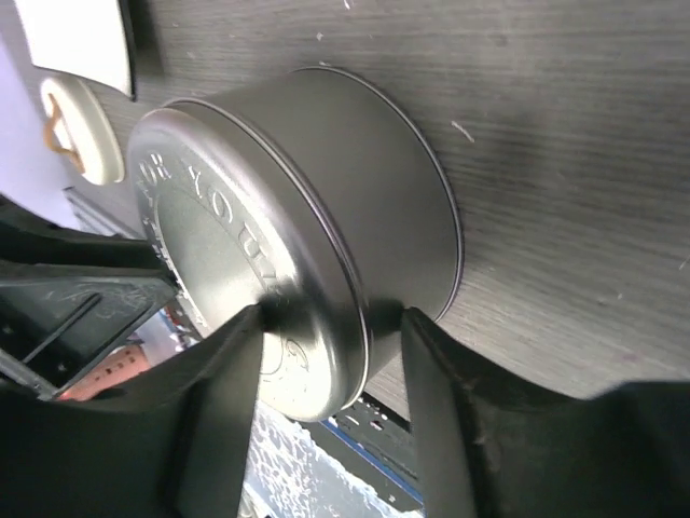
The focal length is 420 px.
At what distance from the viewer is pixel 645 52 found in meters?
0.097

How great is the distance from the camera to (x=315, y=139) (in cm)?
13.0

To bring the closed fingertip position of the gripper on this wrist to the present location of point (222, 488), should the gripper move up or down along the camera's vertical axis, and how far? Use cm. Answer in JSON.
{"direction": "down", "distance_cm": 2.4}

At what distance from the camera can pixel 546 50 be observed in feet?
0.363

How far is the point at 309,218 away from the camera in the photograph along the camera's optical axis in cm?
12.0

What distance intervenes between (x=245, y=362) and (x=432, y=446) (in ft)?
0.143

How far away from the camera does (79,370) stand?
0.210m

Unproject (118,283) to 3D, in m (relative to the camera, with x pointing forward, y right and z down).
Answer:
(0.199, -0.105, 0.009)

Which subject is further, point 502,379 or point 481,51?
point 481,51

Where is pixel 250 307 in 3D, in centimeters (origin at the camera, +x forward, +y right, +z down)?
(13.8, -2.9, 1.4)

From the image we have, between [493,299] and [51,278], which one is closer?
[493,299]

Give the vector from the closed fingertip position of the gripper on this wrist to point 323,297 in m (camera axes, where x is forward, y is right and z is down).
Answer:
(-0.029, -0.002, -0.008)

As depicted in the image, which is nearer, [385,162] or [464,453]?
[464,453]

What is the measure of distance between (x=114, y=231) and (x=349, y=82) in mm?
510

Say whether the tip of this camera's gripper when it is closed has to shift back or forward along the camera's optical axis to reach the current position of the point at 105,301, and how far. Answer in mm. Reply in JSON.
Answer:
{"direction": "forward", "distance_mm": 54}

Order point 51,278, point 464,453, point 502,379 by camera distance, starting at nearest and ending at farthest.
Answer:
point 464,453
point 502,379
point 51,278

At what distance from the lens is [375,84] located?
0.155 metres

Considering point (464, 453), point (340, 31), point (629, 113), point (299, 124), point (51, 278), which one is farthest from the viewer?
point (51, 278)

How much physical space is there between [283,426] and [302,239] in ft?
1.148

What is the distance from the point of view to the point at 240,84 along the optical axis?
0.700 feet

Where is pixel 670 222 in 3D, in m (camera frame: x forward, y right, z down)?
(0.109, 0.086, -0.011)

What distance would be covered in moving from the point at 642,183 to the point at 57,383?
0.829 ft

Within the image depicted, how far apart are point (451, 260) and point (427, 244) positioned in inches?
0.68

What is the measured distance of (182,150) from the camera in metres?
0.132

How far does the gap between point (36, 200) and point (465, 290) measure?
72.3cm

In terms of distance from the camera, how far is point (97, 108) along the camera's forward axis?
37.7 cm

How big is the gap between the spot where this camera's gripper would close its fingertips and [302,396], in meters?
0.033
